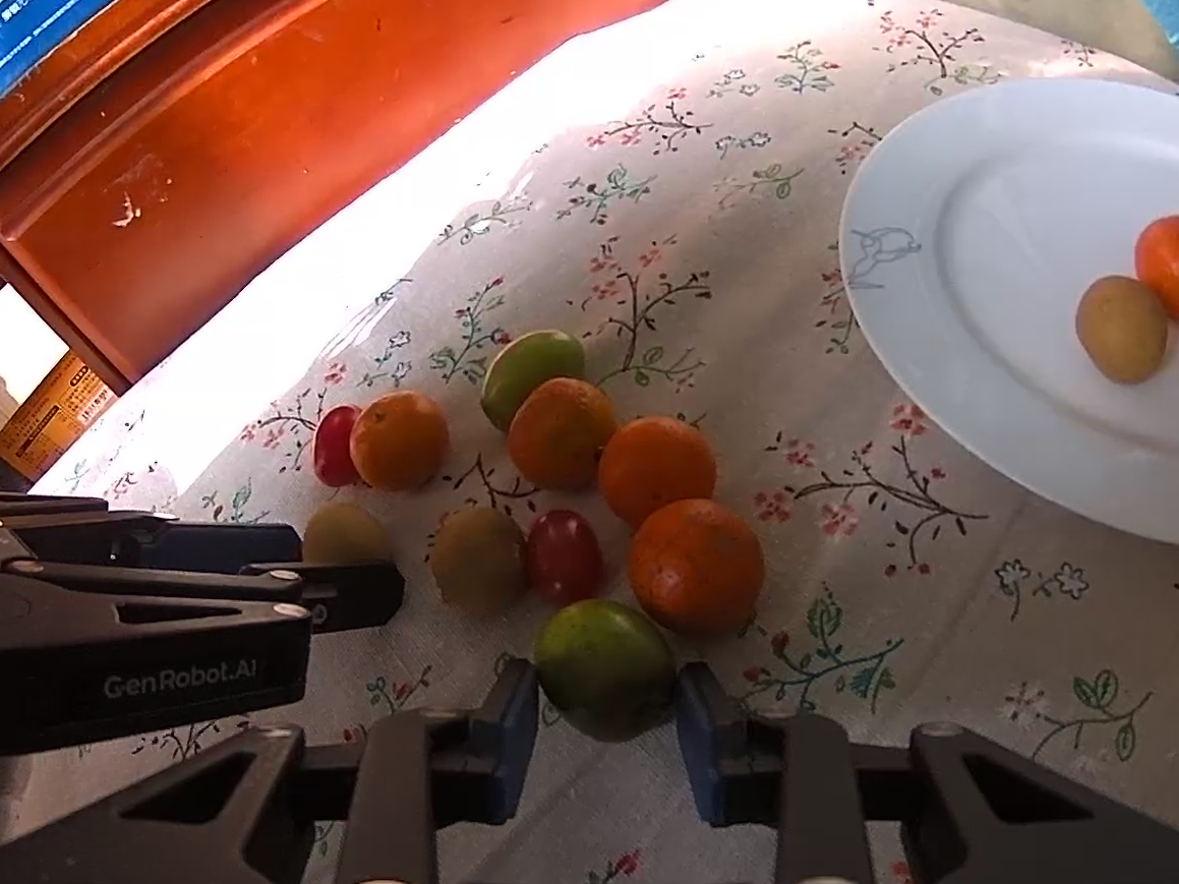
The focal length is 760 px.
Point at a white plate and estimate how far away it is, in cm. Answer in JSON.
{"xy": [1006, 172], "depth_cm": 22.3}
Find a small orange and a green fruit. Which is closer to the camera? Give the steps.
Small orange: pixel (695, 563), depth ≈ 16.7 cm
Green fruit: pixel (604, 663), depth ≈ 14.0 cm
Compare the depths: 14.0 < 16.7
Closer to the camera: green fruit
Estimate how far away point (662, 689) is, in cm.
14.3
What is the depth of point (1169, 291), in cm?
16.4
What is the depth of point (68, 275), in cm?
30.5
